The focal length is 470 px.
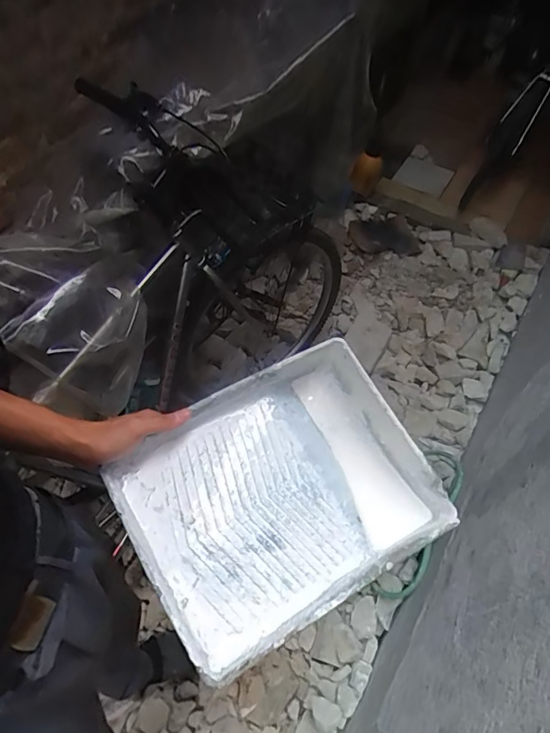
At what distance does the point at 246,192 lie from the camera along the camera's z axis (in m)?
0.844

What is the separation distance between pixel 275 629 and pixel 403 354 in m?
1.515

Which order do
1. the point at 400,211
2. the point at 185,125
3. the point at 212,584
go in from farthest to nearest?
the point at 400,211 → the point at 185,125 → the point at 212,584

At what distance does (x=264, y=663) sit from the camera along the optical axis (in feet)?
4.152

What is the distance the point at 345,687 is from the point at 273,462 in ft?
3.097

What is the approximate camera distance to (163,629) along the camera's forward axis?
1.317m

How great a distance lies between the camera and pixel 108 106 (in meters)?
1.042

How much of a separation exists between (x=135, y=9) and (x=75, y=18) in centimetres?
29.7

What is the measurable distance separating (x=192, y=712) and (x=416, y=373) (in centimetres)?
131.9

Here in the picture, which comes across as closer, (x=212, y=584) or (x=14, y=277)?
(x=212, y=584)

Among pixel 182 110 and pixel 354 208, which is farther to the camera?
pixel 354 208

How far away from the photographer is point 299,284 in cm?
209.0

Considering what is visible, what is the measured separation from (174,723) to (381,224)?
2.138m

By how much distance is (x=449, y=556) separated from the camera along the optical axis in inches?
43.58

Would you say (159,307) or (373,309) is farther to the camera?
(373,309)

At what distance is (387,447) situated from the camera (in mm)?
658

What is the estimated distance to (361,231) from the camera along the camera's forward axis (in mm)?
2322

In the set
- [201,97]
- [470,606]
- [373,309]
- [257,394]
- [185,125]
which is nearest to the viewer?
[257,394]

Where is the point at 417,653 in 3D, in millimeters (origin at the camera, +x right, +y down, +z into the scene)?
(273, 551, 911)

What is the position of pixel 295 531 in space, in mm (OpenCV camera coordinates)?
(24, 201, 577)

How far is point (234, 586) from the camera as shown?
530 mm

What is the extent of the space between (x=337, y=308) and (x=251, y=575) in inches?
61.52

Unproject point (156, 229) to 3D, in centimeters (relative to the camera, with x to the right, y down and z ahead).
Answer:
(-26.1, -30.0, 104.2)
